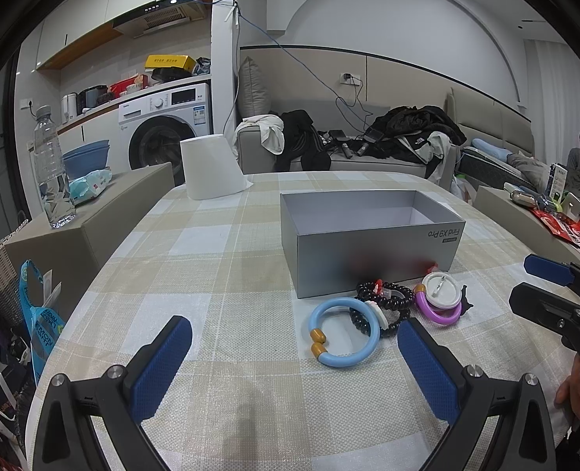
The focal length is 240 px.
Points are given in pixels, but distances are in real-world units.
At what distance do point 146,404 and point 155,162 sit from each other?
5.142 feet

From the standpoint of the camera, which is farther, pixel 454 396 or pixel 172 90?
pixel 172 90

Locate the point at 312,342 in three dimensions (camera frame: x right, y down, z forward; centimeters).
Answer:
(1.6, 7.9, 16.6)

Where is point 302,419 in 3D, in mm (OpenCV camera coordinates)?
(7, 108, 112)

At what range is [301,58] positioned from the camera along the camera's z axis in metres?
1.526

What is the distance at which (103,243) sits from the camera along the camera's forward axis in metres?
0.315

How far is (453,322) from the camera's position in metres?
0.162

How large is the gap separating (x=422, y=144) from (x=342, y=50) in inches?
41.46

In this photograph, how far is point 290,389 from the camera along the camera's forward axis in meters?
0.132

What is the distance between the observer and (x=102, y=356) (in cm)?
13.7

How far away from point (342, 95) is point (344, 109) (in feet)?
0.733

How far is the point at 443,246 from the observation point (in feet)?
0.701

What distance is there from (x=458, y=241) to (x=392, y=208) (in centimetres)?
10.2

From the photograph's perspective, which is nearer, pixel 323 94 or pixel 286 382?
pixel 286 382

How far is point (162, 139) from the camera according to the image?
1.247 m

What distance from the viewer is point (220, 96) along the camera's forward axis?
3.891ft

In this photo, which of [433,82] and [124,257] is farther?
[433,82]
